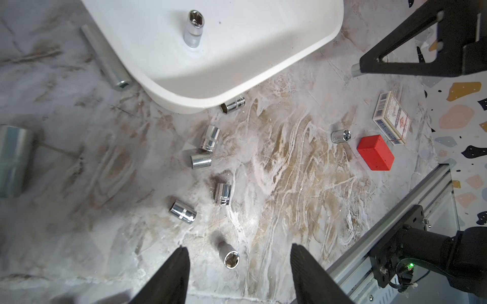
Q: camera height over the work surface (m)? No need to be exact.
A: The lens's height over the work surface is 0.19 m.
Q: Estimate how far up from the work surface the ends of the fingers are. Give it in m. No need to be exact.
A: The fingertips are 0.10 m off the work surface.
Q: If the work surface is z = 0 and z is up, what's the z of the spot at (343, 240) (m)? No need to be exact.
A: Relative to the work surface, the height of the spot at (343, 240) is 0.00 m.
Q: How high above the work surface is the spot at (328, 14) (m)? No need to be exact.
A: Measured up from the work surface, the spot at (328, 14) is at 0.05 m.
